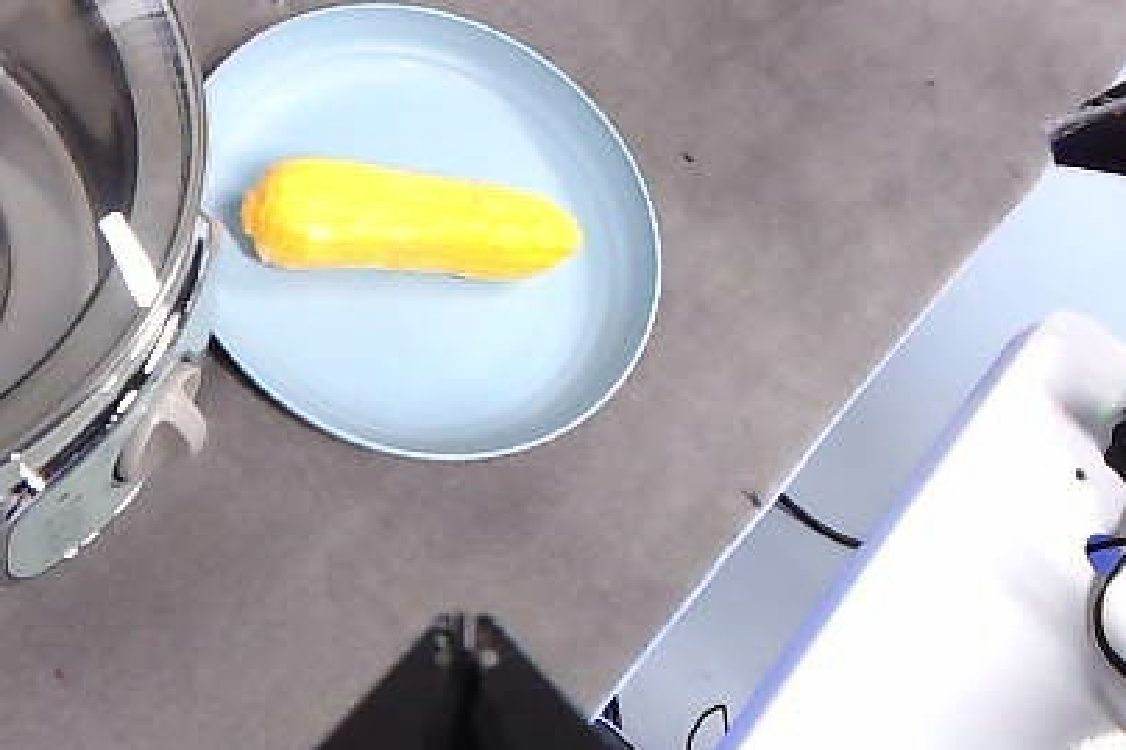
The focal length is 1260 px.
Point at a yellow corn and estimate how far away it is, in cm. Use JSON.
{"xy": [316, 213], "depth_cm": 47.1}
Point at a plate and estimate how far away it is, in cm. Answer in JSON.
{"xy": [408, 366], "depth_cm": 49.2}
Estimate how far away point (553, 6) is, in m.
0.579
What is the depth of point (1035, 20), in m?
0.666
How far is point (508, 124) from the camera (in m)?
0.541
